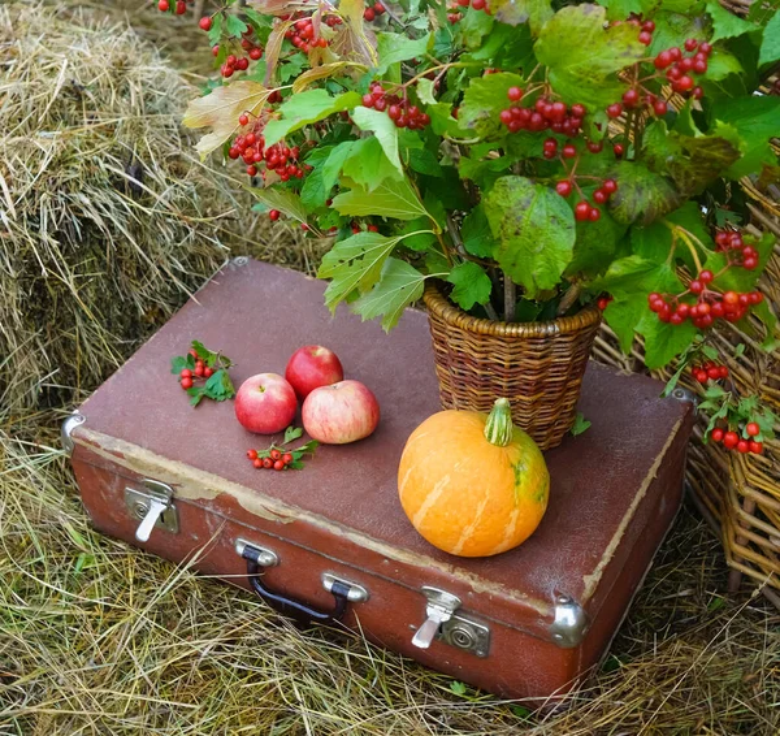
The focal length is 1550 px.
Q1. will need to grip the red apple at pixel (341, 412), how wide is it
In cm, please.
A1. My estimate is 8 cm.

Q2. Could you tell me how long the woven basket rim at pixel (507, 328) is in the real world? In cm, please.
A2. I'd guess 15 cm.

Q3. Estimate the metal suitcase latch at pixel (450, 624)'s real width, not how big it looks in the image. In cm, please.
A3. Somewhere near 7 cm.

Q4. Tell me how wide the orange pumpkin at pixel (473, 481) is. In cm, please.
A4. About 14 cm across.

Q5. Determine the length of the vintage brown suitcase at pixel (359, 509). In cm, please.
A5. Somewhere around 60 cm.

